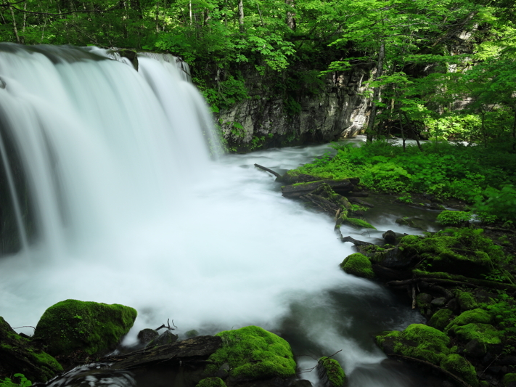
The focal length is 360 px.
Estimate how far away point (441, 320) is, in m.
4.352
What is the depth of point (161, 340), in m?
4.207
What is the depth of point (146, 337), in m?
4.246
